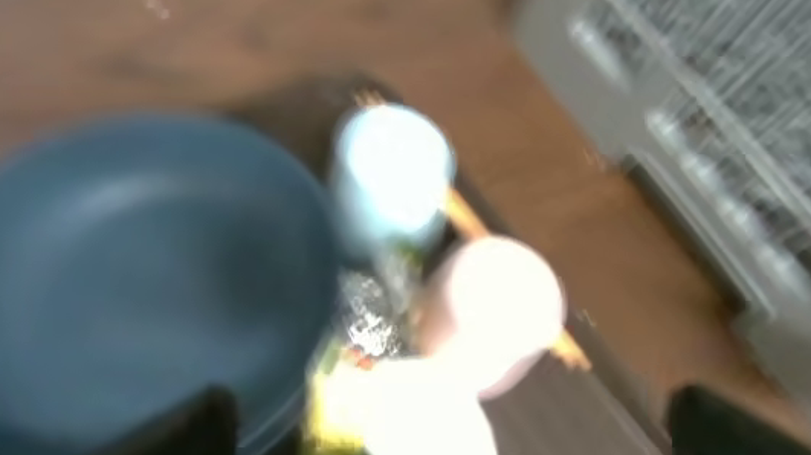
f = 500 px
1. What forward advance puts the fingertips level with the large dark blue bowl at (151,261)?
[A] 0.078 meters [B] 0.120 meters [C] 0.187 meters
C
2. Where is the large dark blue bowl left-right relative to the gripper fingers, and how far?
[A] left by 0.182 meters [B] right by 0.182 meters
A
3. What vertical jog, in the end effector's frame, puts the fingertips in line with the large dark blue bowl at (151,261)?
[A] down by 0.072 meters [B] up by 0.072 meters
A
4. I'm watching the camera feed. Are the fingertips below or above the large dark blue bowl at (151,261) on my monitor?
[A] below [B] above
A
